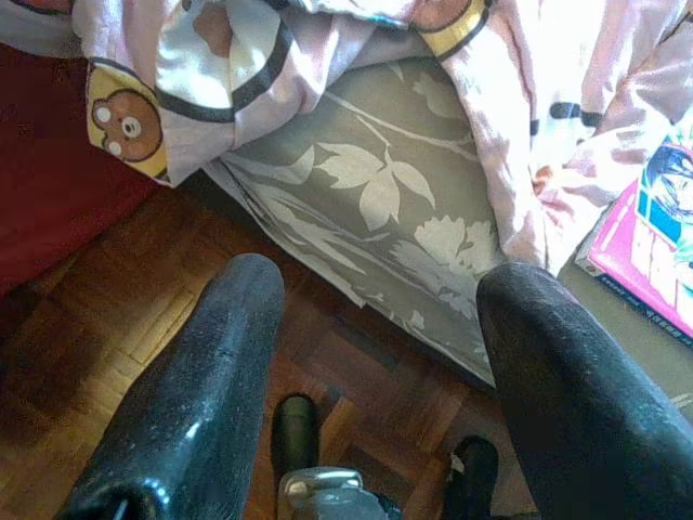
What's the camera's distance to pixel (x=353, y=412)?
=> Around 68.5 cm.
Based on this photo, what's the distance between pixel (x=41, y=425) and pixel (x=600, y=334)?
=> ~76.2 cm
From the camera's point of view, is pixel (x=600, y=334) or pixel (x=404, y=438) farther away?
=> Pixel (x=404, y=438), it's more distant.
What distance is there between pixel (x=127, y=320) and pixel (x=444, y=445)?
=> Close to 52.9 cm.
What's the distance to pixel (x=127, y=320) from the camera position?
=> 66.3 cm or so.
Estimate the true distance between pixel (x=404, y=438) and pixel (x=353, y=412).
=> Straight line: 9.1 cm.
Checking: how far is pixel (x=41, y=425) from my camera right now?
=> 62.3 cm.
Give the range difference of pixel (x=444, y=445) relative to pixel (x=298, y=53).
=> It's 44.0 cm deeper.
